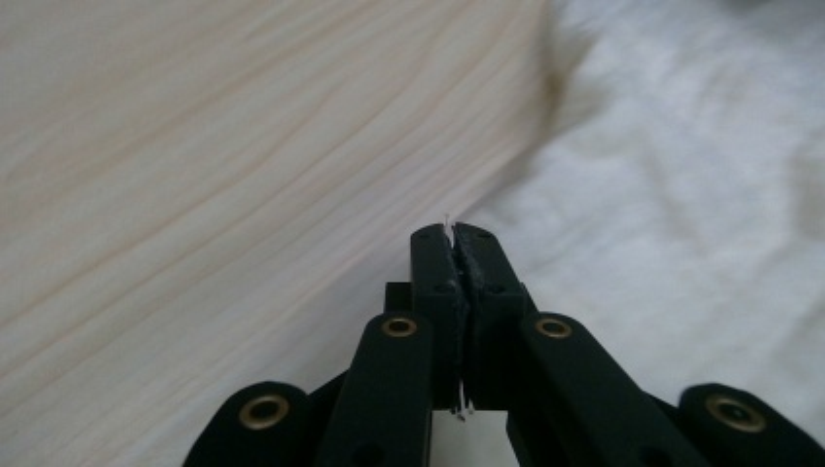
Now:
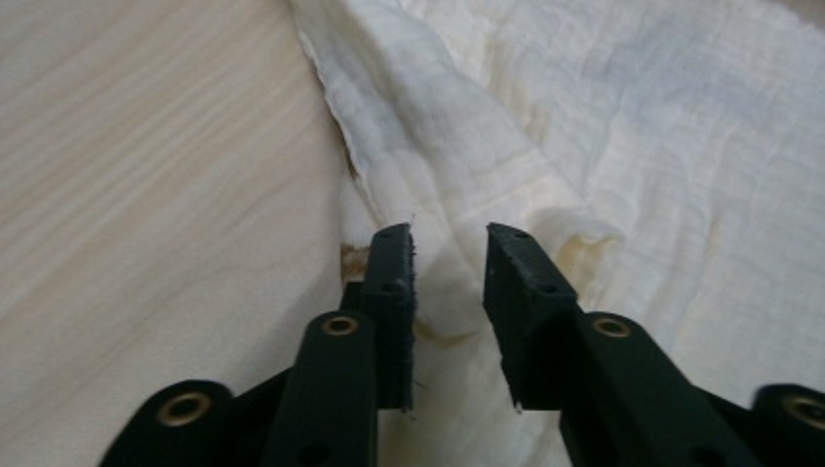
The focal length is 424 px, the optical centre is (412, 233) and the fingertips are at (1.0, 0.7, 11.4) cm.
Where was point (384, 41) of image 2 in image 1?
[729, 149]
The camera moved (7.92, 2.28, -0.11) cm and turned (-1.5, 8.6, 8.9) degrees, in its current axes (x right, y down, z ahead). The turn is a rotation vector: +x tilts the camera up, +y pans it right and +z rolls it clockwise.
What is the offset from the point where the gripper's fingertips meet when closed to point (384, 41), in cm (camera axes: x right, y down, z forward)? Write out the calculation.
Match in image 1: (729, 149)
Lens distortion: small
Corrected for the turn = (729, 149) rotated by (1.5, -8.6, -8.9) degrees = (625, 106)
Parallax in x = 625 - 384 = 241 px
Pixels from centre = 625 - 412 = 213 px
Depth = (focal length · move right - pixels from centre · move ahead) / parallax = (424 · 7.92 - 213 · (-0.11)) / 241 = (3358.08 - (-23.43)) / 241 = 3381.51 / 241 = 14.0 cm
Right of the camera = (x - centre x) · depth / focal length = (384 - 412) · 14.0 / 424 = -0.9 cm
Down from the camera = (y - centre y) · depth / focal length = (41 - 233) · 14.0 / 424 = -6.3 cm
Offset = (right, down, depth) - fingertips = (-0.9, -6.3, 14.0) - (1.0, 0.7, 11.4) = (-1.9, -7.0, 2.6) cm
Between the fingers? no
